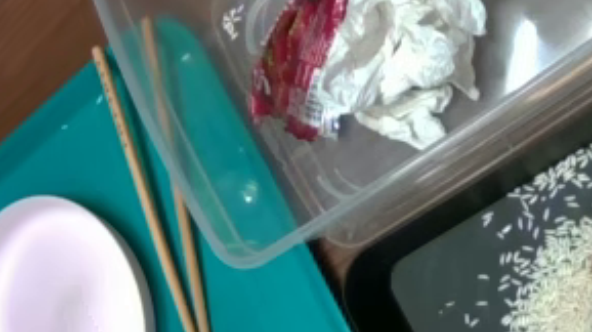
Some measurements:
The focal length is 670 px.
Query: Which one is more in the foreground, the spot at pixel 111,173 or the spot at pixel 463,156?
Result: spot at pixel 463,156
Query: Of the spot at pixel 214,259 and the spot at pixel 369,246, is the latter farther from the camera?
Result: No.
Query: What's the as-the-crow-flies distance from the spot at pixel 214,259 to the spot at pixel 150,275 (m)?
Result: 0.053
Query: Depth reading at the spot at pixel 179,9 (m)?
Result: 0.409
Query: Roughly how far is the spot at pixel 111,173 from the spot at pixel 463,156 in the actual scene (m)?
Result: 0.255
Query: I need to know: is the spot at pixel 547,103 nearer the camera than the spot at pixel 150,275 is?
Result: Yes.
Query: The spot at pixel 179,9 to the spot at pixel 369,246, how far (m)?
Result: 0.181
